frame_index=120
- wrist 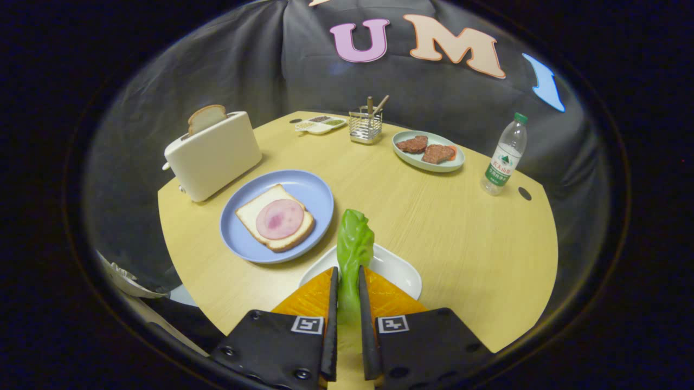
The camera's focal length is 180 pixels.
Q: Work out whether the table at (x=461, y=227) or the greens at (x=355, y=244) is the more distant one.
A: table
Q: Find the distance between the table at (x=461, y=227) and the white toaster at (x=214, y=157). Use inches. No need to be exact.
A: 21
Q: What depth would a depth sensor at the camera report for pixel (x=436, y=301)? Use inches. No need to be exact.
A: 8
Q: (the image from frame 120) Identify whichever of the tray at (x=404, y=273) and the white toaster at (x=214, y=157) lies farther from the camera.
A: white toaster
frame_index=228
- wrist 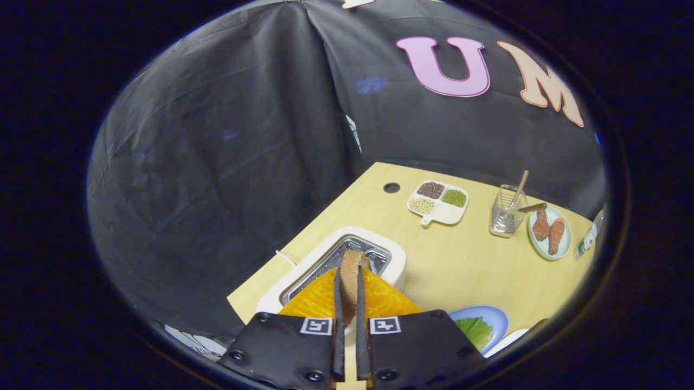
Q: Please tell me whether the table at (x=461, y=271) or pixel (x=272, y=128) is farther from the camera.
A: pixel (x=272, y=128)
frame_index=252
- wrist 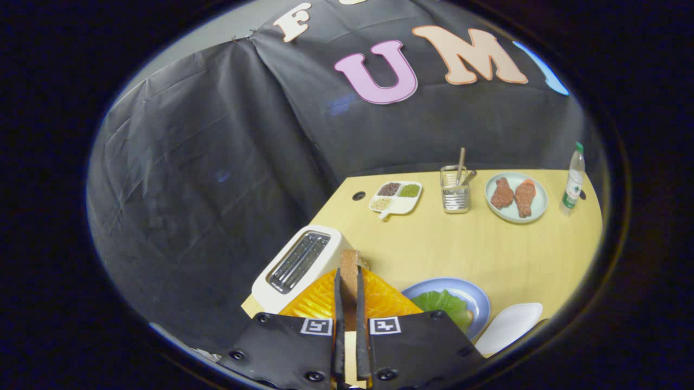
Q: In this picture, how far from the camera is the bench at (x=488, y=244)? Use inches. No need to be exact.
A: 12
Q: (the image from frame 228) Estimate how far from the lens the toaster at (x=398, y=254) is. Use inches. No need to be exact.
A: 8
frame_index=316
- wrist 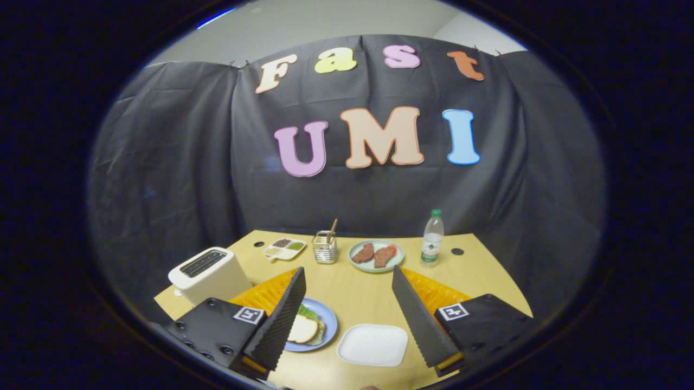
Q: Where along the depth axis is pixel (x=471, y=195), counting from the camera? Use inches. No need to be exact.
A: 28
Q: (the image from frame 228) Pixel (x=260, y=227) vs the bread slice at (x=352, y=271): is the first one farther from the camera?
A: yep
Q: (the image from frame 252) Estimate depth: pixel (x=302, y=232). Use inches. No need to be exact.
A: 14
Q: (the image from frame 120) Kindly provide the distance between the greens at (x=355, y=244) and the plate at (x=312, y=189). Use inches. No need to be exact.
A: 8
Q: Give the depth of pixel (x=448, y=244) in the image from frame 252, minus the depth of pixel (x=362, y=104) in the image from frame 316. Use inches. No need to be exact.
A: -13
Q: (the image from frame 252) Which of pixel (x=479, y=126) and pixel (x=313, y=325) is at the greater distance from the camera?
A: pixel (x=479, y=126)
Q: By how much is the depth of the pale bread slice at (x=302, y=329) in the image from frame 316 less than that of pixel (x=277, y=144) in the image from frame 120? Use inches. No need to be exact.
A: 9
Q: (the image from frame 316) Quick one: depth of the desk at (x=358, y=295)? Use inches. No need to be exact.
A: 18
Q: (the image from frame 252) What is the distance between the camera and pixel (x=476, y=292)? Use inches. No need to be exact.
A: 9
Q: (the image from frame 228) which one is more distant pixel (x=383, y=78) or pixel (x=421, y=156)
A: pixel (x=421, y=156)
